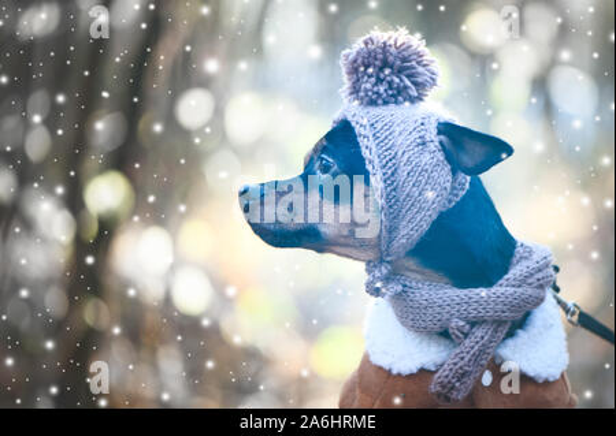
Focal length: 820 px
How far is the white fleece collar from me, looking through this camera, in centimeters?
Approximately 60.9 centimeters.
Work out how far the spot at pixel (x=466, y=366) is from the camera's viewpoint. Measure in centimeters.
Approximately 58.8 centimeters.
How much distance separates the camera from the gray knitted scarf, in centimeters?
Approximately 58.7 centimeters.
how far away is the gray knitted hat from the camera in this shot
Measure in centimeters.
Approximately 58.9 centimeters.
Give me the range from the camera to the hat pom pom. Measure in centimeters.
Approximately 61.7 centimeters.
